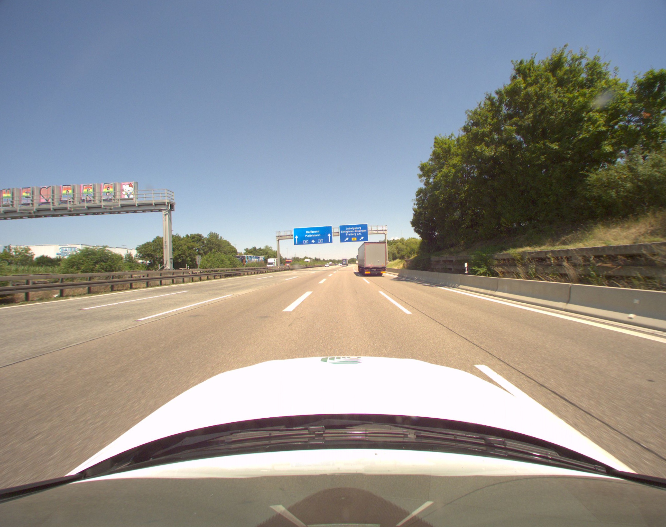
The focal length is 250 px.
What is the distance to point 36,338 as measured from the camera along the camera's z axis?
5395mm

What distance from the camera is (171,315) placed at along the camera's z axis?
303 inches

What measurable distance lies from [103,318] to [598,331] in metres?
12.6

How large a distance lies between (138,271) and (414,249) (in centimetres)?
3337

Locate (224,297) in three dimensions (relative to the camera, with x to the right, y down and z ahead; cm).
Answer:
(-545, 166, 1198)

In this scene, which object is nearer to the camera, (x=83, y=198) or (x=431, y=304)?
(x=431, y=304)

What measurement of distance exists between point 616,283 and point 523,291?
2.49 metres

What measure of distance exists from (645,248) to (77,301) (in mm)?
20571

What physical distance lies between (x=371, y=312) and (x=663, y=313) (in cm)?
644

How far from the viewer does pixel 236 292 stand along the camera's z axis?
45.8ft

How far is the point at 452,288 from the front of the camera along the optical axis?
14.5 metres

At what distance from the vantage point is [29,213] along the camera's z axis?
2164cm

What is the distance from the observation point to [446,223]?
2122cm

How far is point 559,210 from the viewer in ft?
38.6

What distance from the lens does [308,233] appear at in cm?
5702

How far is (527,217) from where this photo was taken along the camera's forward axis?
13408 millimetres

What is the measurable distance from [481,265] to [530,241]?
8.24 feet

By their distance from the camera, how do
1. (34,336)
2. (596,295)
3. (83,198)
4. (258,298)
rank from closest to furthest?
1. (34,336)
2. (596,295)
3. (258,298)
4. (83,198)

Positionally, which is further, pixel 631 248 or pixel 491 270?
pixel 491 270

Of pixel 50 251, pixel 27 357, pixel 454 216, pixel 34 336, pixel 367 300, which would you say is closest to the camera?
pixel 27 357

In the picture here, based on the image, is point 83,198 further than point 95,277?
Yes

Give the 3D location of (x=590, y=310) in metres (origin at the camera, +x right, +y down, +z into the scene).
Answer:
(6.93, 1.30, 6.83)

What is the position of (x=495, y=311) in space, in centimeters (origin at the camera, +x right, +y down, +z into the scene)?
(481, 149, 758)
